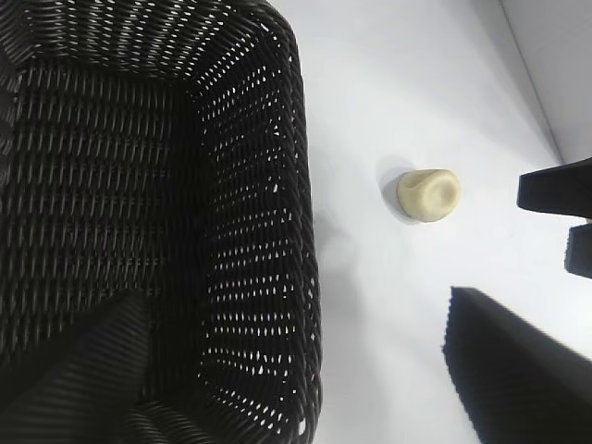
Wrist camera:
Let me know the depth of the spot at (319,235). 0.448 metres
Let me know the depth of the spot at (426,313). 0.495 metres
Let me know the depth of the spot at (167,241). 0.350 metres
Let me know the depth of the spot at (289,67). 0.332 metres
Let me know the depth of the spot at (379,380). 0.437 metres
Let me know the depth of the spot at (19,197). 0.313 metres
